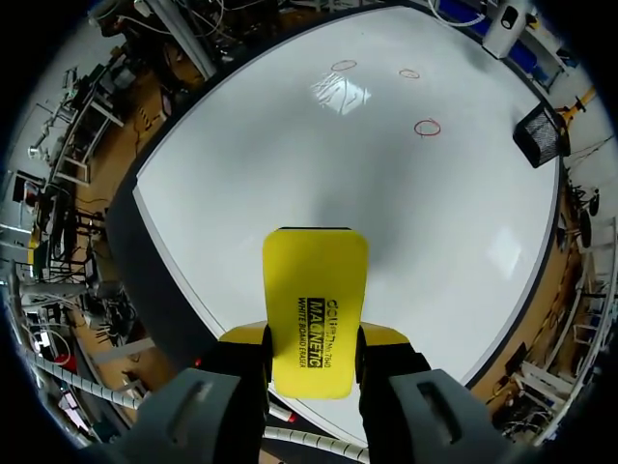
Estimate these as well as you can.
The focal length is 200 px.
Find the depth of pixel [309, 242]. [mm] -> Approximately 89 millimetres
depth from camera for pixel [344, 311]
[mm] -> Approximately 89 millimetres
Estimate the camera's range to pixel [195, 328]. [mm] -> Approximately 206 millimetres
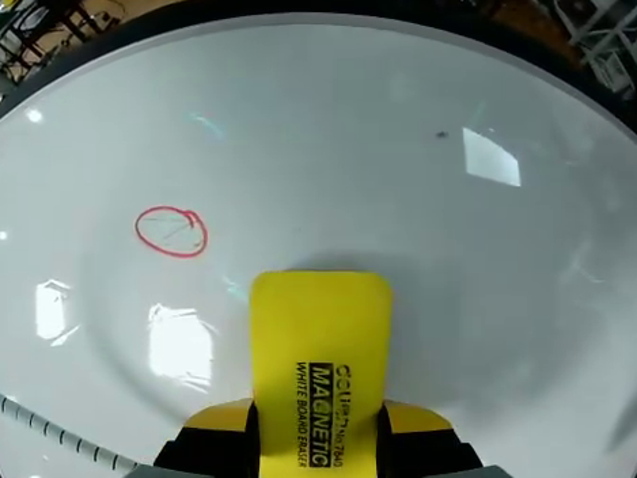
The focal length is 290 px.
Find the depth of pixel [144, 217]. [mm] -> Approximately 130 millimetres
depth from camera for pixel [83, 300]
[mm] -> Approximately 124 millimetres
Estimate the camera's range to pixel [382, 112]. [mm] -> Approximately 135 millimetres
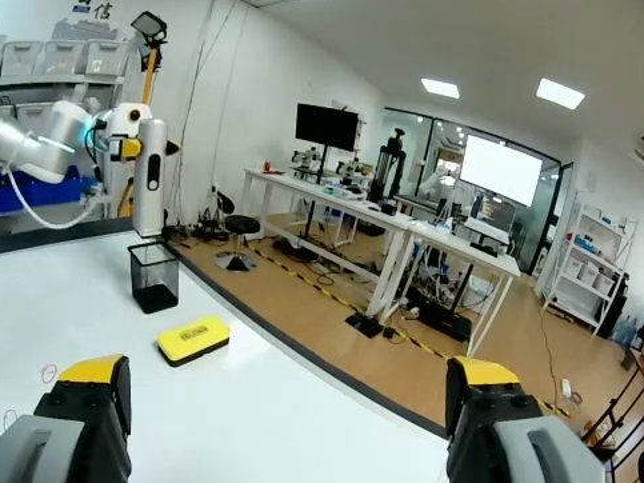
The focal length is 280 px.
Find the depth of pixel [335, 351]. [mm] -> Approximately 1586 millimetres
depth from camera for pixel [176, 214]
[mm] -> Approximately 2533 millimetres
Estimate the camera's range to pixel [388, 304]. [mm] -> Approximately 1919 millimetres
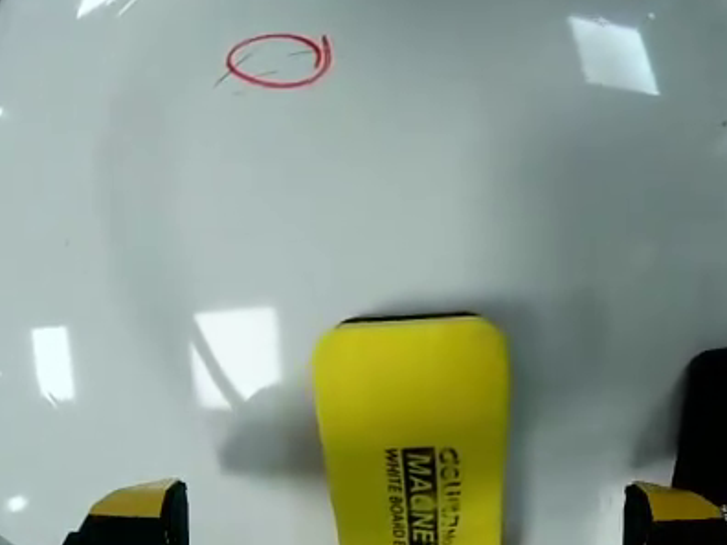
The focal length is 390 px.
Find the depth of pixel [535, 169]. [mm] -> Approximately 115 millimetres
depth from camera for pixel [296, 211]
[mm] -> Approximately 124 millimetres
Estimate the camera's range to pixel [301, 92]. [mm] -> Approximately 126 millimetres
